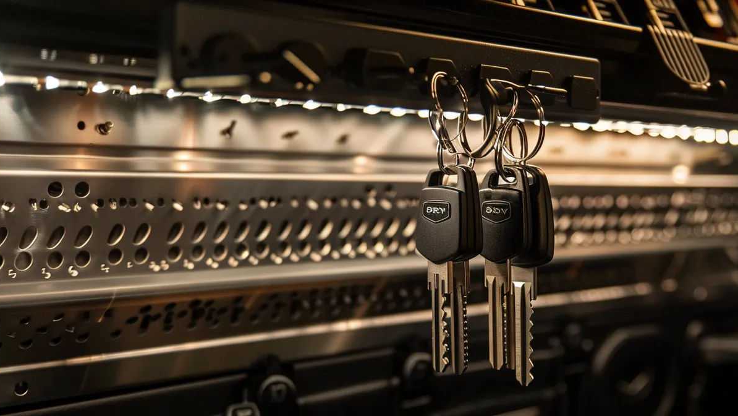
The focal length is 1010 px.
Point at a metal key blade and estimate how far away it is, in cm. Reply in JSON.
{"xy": [458, 314], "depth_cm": 38.2}
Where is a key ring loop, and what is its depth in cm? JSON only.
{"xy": [440, 113], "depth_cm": 37.7}
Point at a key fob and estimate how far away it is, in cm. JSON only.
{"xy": [538, 222], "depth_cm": 36.4}
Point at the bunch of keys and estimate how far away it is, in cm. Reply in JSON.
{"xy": [485, 234], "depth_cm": 36.5}
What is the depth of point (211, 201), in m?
0.487
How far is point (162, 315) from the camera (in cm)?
48.1
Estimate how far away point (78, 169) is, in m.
0.447
